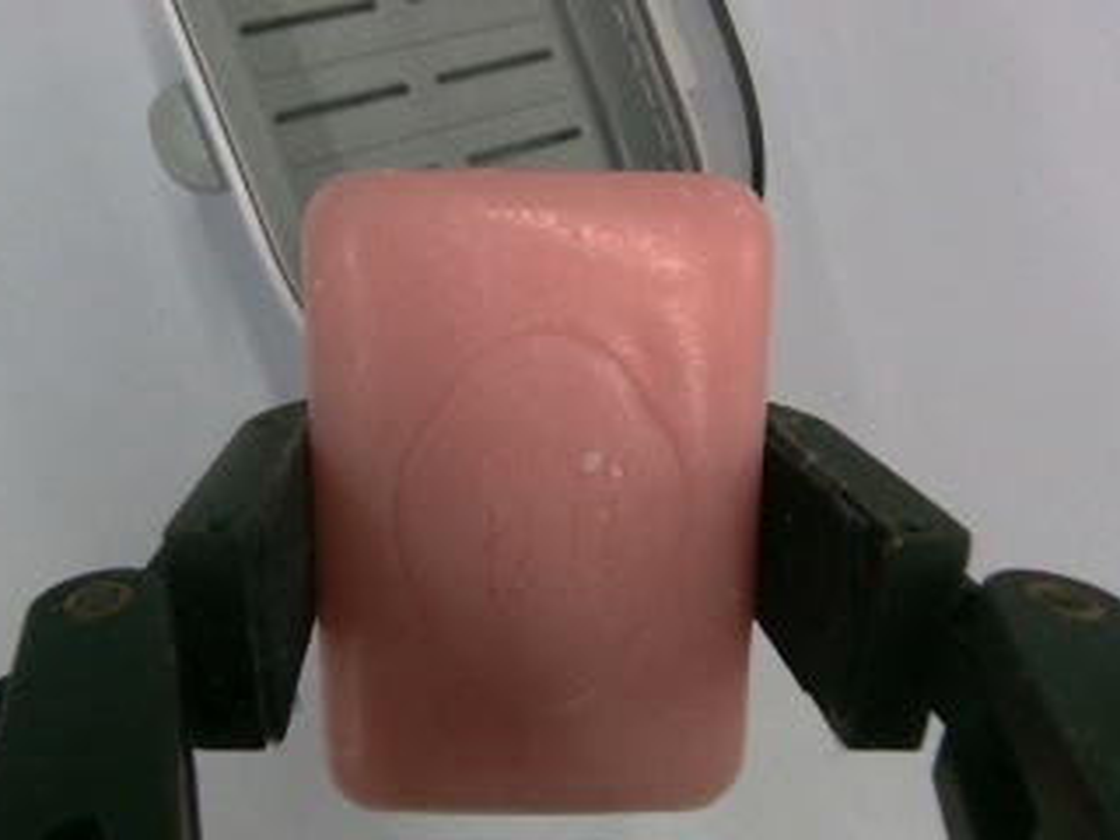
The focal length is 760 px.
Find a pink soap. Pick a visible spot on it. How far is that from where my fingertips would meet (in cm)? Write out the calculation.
Where the fingertips would meet: pixel (527, 463), depth ≈ 11.2 cm
Pink soap: pixel (537, 302), depth ≈ 7.3 cm
Forward = object depth - fingertip depth = 7.3 - 11.2 = -3.9 cm
Right of the fingertips ≈ -0.2 cm
Down from the fingertips ≈ -1.8 cm
Total distance = √(forward² + right² + down²) = √((-3.9)² + (-0.2)² + (-1.8)²) = 4.3 cm
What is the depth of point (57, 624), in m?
0.06
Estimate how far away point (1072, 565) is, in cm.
18.7
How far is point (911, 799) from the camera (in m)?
0.18
